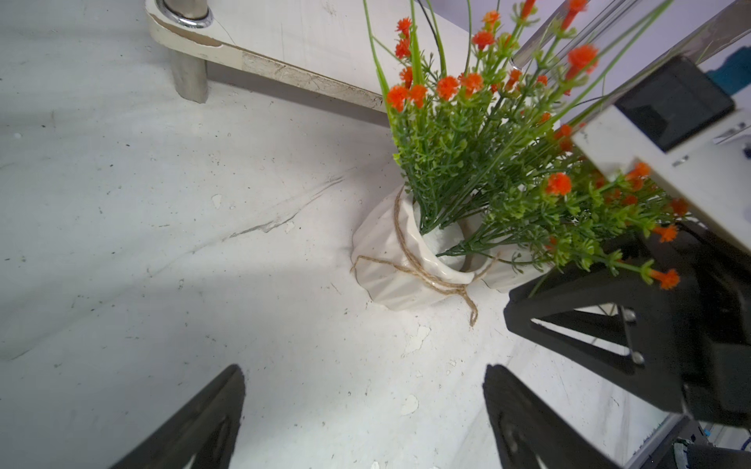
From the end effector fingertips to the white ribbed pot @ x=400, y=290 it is 103 mm.
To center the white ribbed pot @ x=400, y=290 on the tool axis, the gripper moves 23 mm to the right and 37 mm down.
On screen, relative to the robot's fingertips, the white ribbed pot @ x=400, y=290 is higher.
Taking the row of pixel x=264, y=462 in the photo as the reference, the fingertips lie above it.
